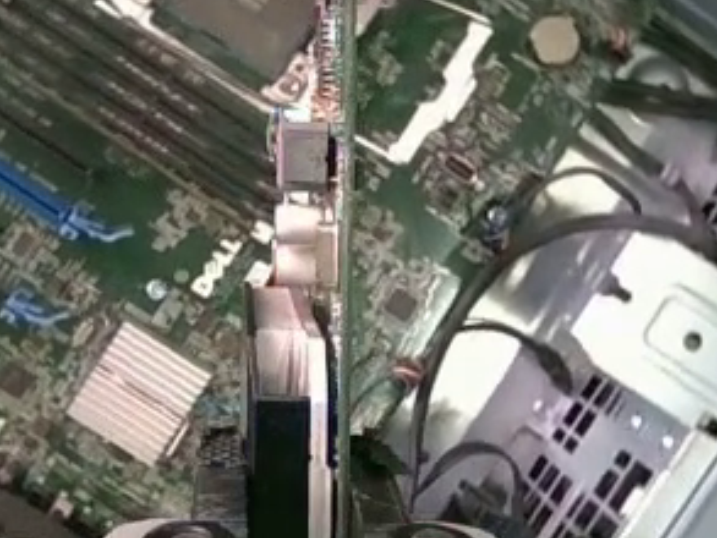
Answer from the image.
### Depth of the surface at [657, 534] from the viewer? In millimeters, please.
Maybe 338 millimeters.

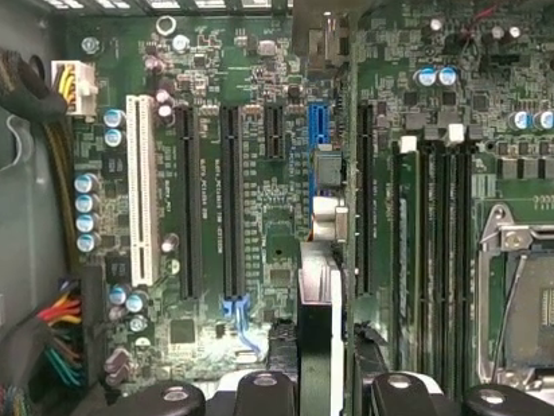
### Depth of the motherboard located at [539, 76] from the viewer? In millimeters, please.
Maybe 245 millimeters.

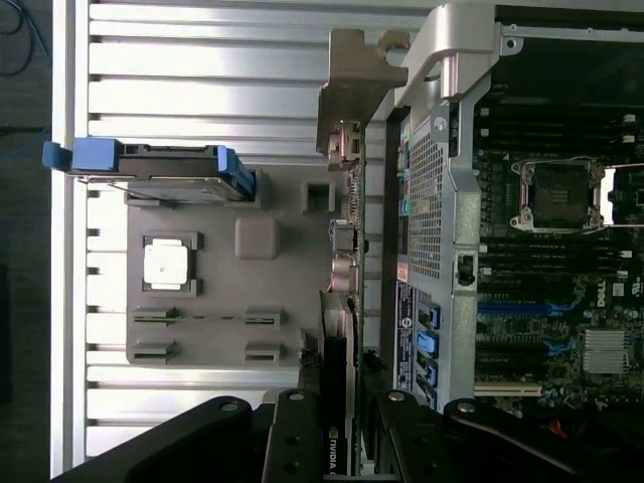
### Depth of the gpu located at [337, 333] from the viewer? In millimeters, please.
Maybe 144 millimeters.

